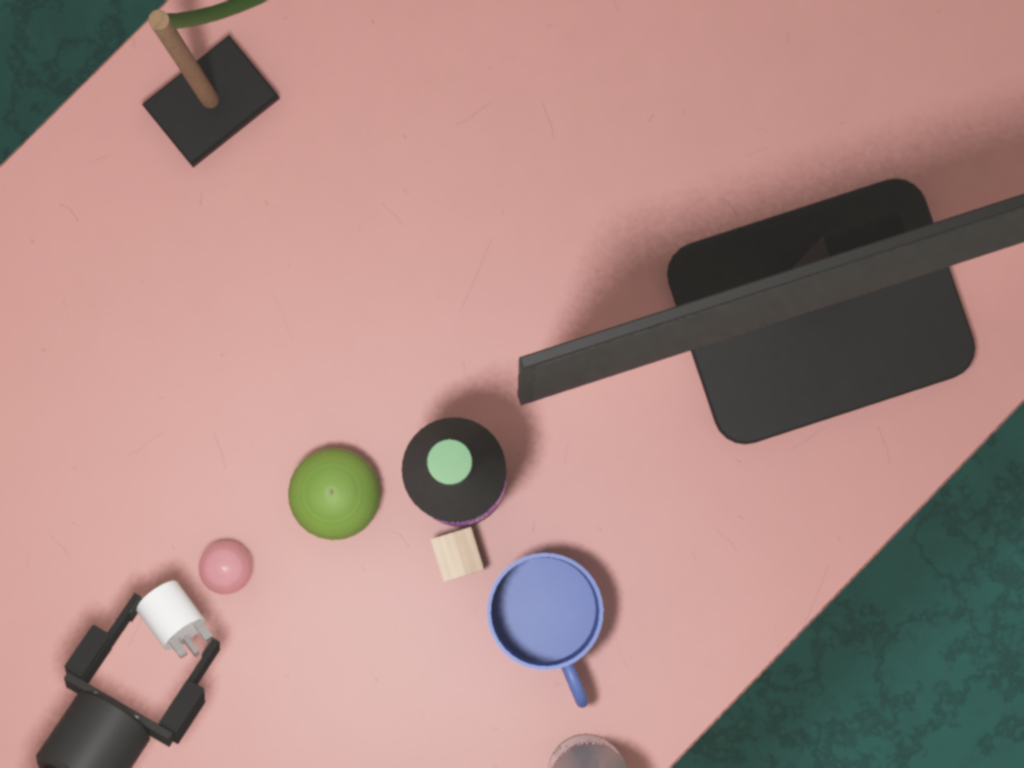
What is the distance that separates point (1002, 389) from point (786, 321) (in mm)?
184

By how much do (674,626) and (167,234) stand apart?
51.9 cm

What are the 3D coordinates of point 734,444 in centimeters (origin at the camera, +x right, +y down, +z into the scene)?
(18.0, 4.9, 182.9)

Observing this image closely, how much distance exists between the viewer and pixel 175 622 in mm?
1654

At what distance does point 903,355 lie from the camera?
5.988 feet

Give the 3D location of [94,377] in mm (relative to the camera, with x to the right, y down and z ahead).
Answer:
(-338, -5, 1834)

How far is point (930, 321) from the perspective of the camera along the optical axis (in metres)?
1.827

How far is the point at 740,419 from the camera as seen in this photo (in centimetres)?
182.1

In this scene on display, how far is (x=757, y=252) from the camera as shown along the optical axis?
6.011 feet

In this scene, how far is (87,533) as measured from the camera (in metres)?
1.823

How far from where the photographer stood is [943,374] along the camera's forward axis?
71.81 inches

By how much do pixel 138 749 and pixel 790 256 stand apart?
648 mm

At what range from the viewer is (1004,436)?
8.955 ft

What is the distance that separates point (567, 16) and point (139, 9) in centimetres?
105.5
